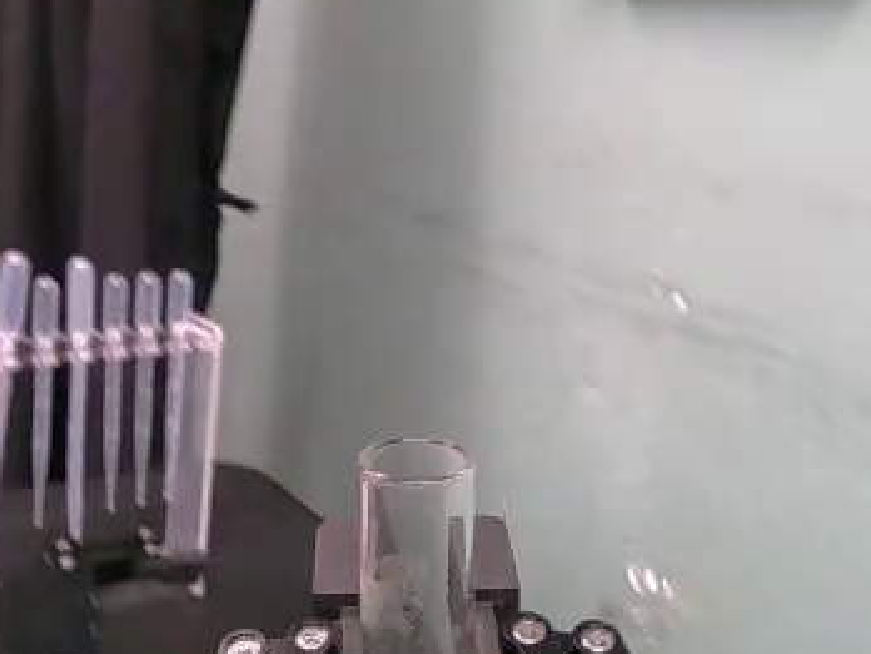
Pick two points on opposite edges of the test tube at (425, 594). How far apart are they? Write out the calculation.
Actual size: about 1.6 cm
Edges: (361, 595), (468, 594)
Size in pixels = sqrt((468 - 361)^2 + (595 - 594)^2) = 107 px
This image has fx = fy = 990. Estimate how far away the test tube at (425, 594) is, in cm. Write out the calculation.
Distance from the camera = focal length * actual size / size in pixels = 990 * 1.6 / 107 = 14.8 cm
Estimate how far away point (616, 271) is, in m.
0.901
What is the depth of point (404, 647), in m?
0.147
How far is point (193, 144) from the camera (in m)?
1.042
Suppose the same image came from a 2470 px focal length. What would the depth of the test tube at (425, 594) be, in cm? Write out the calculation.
Distance from the camera = focal length * actual size / size in pixels = 2470 * 1.6 / 107 = 36.9 cm
